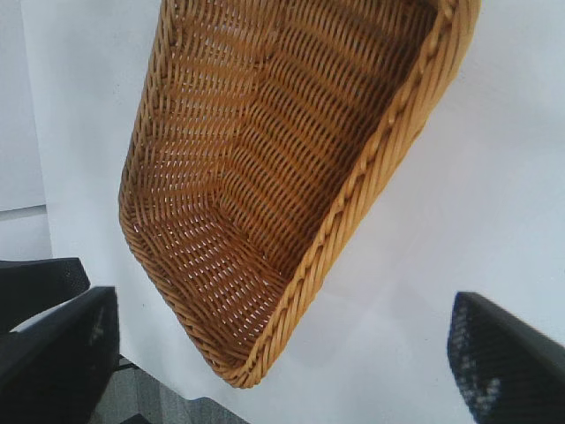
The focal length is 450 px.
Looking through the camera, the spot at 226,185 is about 39.7 cm away.
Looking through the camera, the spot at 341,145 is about 31.5 cm away.
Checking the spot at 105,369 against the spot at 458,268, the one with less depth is the spot at 105,369.
